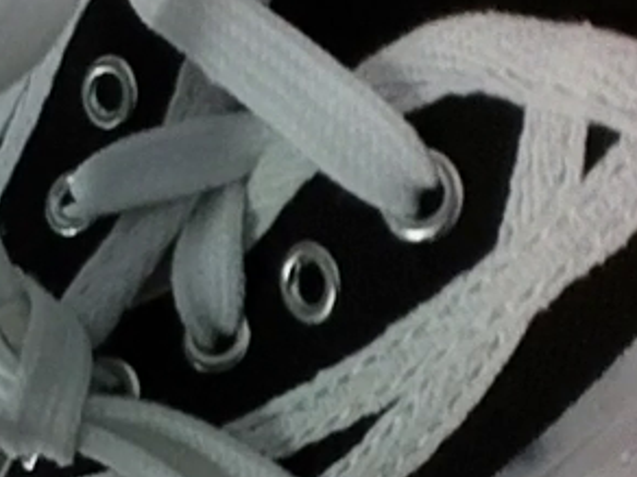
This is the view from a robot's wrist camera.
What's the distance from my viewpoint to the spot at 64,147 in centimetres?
9 centimeters
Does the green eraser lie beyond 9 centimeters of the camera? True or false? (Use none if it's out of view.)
none
